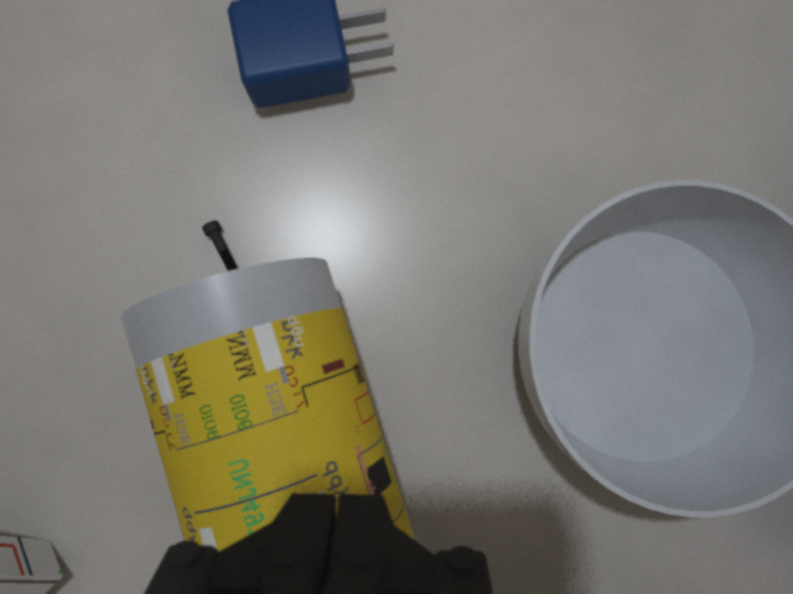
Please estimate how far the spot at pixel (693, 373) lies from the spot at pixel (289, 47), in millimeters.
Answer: 176 mm
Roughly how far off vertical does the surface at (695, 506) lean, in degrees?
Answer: 4 degrees
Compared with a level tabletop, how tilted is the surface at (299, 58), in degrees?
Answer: 2 degrees
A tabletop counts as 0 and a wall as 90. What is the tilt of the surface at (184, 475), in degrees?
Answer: 40 degrees
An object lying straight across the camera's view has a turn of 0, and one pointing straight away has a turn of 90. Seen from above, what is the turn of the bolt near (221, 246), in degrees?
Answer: 62 degrees
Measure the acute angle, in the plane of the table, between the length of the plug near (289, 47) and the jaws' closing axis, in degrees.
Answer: 13 degrees
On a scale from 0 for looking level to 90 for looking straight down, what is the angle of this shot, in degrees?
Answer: 84 degrees
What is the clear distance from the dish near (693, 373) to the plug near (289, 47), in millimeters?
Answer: 87 mm
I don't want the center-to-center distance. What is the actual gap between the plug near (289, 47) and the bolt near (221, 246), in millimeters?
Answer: 43 mm
